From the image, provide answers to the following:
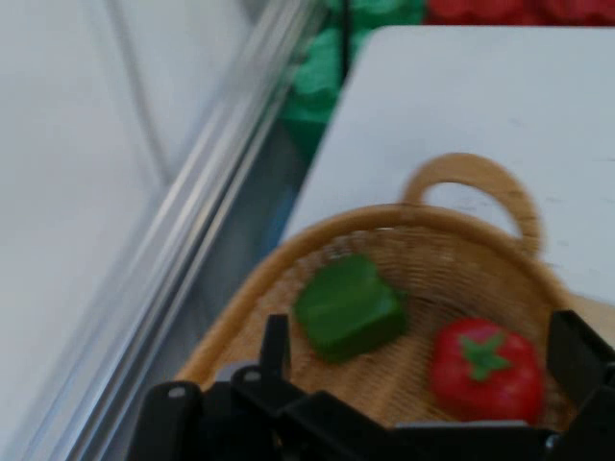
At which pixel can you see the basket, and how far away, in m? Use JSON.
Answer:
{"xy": [461, 245], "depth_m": 0.434}

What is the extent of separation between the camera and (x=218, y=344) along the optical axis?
1.442 feet

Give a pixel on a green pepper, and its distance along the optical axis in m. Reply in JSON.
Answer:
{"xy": [348, 307], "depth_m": 0.418}

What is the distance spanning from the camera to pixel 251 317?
0.45 metres

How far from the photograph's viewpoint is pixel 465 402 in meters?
0.39

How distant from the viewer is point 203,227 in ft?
2.05

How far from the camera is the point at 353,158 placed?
57.9 centimetres

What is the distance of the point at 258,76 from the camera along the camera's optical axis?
687 mm

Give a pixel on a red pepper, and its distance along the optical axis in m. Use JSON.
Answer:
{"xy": [485, 369], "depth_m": 0.381}

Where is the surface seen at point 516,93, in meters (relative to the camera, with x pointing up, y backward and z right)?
(0.131, -0.562, 0.200)

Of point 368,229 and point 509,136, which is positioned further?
point 509,136

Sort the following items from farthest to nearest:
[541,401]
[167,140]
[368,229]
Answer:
[167,140]
[368,229]
[541,401]

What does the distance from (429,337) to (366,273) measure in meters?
0.08

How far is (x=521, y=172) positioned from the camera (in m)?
0.52

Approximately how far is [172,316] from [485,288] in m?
0.33

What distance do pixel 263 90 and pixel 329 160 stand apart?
0.16 m

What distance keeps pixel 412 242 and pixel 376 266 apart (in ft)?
0.11

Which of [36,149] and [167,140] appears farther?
[167,140]

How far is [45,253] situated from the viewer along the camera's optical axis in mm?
534

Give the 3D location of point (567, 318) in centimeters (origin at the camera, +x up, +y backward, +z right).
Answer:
(-2.5, -16.4, 7.2)
